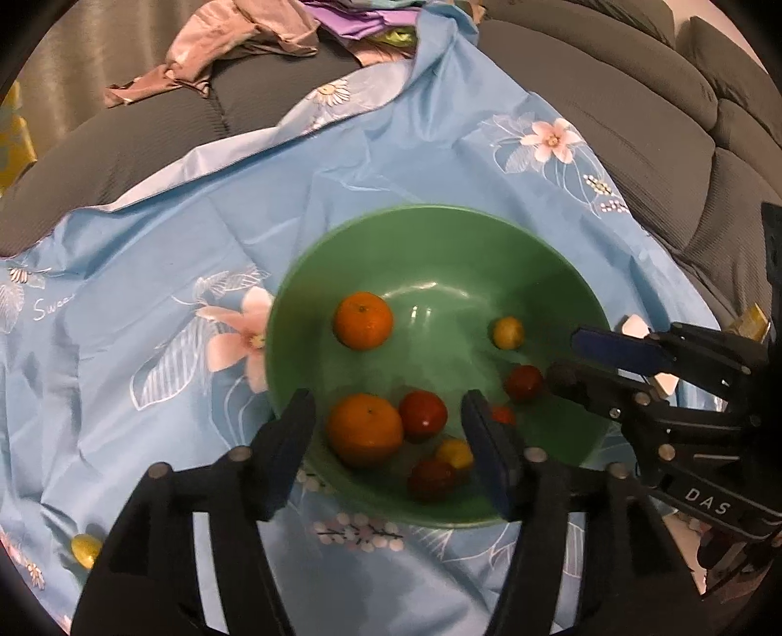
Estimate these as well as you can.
The red tomato measures 3 centimeters across.
Of the green bowl and the blue flowered cloth, the one nearer the lens is the green bowl.
distance from the green bowl near (440, 211) to the red tomato near (423, 414) is roughly 14 centimeters
The distance from the camera to the red tomato is 18 centimeters.
